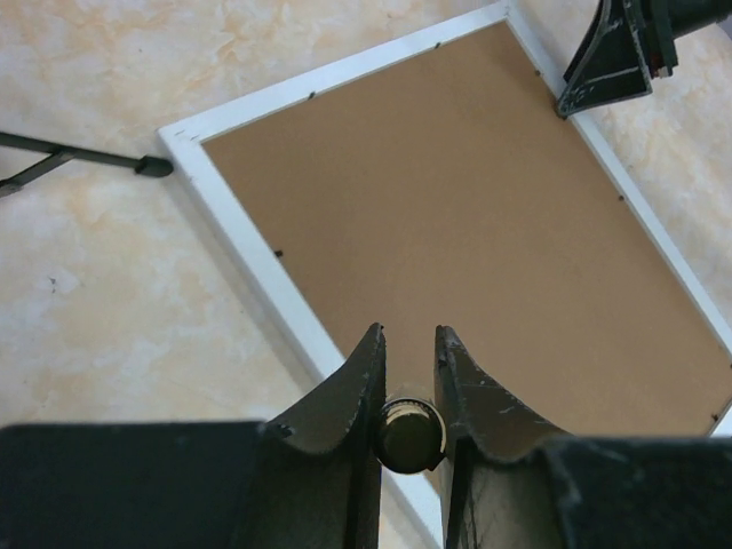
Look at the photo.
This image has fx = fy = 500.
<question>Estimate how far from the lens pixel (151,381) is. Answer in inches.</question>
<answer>12.1 inches</answer>
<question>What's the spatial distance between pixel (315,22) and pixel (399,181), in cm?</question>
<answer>15.2 centimeters</answer>
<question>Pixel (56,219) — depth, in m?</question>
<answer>0.315 meters</answer>
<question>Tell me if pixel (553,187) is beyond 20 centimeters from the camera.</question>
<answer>yes</answer>
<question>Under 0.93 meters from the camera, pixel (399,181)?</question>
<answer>yes</answer>
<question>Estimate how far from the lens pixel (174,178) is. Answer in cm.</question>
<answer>34.2 centimeters</answer>
